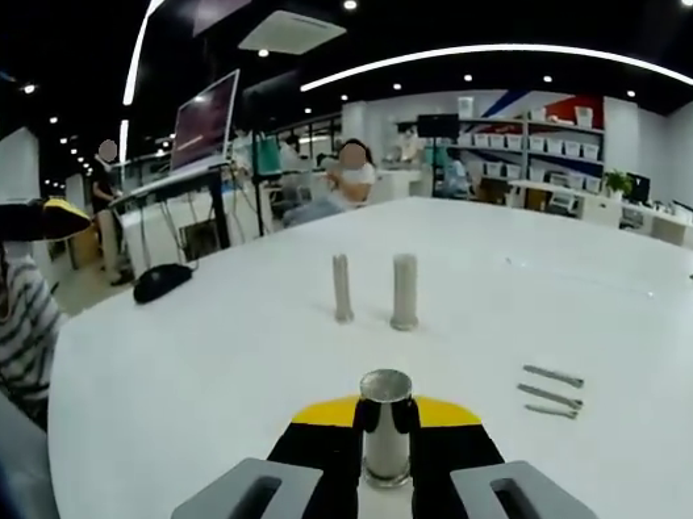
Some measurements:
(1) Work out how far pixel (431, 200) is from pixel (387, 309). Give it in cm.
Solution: Approximately 82 centimeters.
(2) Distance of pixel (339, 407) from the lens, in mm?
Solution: Roughly 89 millimeters from the viewpoint.
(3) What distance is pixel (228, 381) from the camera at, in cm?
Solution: Roughly 19 centimeters.
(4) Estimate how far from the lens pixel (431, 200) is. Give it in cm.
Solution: It's roughly 100 centimeters from the lens.
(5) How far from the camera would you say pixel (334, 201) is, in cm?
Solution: 229 centimeters, roughly.
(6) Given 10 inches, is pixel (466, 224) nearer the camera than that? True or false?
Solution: False.
